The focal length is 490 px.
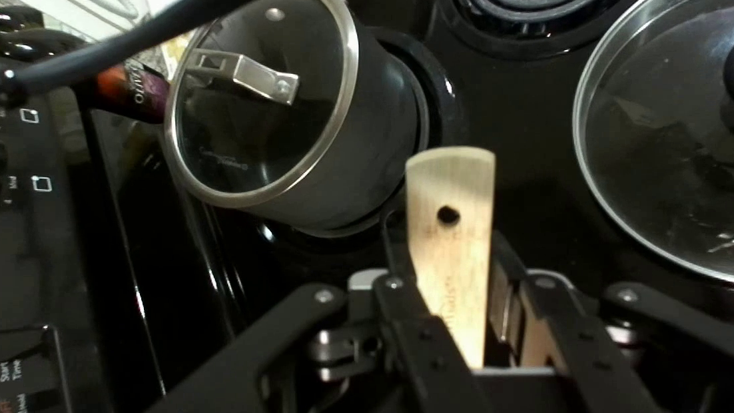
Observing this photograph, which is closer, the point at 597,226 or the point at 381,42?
the point at 597,226

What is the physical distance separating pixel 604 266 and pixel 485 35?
207 millimetres

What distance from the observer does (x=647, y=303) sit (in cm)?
11.8

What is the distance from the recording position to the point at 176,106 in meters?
0.38

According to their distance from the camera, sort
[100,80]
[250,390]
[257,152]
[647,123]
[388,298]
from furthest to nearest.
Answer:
[100,80]
[257,152]
[647,123]
[388,298]
[250,390]

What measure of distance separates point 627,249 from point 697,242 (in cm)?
4.6

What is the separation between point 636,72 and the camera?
341 mm

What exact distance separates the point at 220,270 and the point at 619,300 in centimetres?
41.9

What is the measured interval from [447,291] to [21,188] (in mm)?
352

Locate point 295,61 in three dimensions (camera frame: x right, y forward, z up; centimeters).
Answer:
(-5.7, 38.9, 11.5)

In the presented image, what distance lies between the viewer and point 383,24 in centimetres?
46.9

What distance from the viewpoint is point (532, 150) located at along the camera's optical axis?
0.38 meters

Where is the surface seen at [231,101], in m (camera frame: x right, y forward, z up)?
(-0.112, 0.402, 0.086)

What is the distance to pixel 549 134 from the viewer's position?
37.2 cm

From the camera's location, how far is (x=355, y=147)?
32.9cm

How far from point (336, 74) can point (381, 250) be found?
5.83 inches

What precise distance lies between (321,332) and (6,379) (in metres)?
0.28

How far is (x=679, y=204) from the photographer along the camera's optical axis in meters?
0.30

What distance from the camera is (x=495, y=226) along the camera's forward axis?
0.38 metres

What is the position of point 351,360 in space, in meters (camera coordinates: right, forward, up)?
(-0.004, 0.119, -0.038)

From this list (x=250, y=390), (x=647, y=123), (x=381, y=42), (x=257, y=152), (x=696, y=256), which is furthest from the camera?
(x=381, y=42)

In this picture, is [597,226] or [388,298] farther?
[597,226]

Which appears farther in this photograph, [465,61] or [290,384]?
[465,61]
